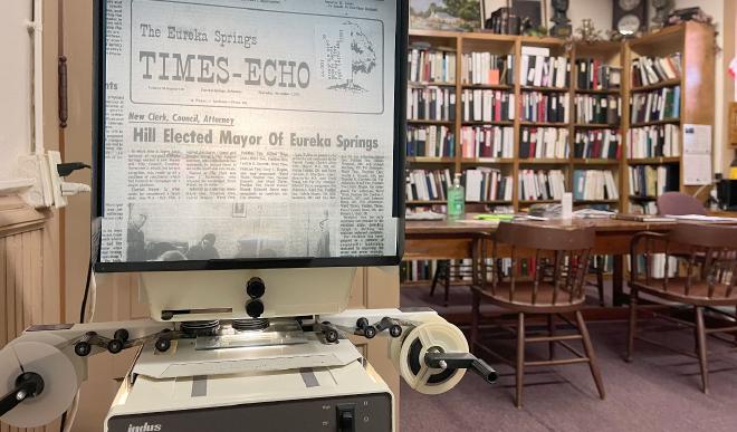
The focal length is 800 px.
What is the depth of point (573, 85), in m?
5.491
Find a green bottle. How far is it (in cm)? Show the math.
Pixel: (456, 200)
Endpoints: (456, 219), (457, 174)
Size in the image = √((457 − 456)² + (219 − 174)²) = 45 px
Real size ≈ 22.6 cm
Distance = focal length × real size / size in the image = 800 × 22.6 / 45 = 401.8 cm
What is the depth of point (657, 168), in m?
5.402
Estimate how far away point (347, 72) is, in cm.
197.2
